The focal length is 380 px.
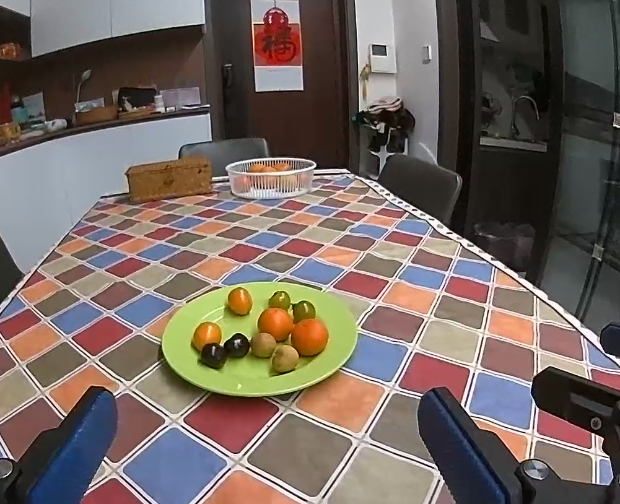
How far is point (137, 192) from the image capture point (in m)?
1.031

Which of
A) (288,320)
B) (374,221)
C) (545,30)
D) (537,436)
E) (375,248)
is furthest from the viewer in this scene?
(545,30)

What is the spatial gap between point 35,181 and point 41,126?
22.97 inches

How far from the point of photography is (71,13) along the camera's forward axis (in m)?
1.499

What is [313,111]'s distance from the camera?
2564mm

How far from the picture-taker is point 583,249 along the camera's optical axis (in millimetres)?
1252

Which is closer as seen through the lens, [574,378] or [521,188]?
[574,378]

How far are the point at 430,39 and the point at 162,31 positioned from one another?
151.7 cm

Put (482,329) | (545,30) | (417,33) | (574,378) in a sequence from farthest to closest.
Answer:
1. (545,30)
2. (417,33)
3. (482,329)
4. (574,378)

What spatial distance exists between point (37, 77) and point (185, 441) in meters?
2.533

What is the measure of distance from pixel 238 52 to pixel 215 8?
368 millimetres

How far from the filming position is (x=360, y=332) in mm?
448

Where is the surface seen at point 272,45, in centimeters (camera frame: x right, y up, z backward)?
(-21.7, 141.5, -232.5)

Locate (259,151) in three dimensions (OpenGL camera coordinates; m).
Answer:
(-0.195, 0.406, -1.488)

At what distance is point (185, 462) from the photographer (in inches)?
10.52

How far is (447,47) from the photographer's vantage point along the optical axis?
1809 millimetres

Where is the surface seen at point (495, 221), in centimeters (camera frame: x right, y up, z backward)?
(123.9, 21.7, -232.1)

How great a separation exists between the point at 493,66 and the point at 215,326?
9.860 feet

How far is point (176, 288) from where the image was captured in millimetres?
548

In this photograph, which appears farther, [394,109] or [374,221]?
[394,109]

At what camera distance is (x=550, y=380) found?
0.128 meters

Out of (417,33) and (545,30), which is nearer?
(417,33)

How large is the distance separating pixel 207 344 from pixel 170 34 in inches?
83.87
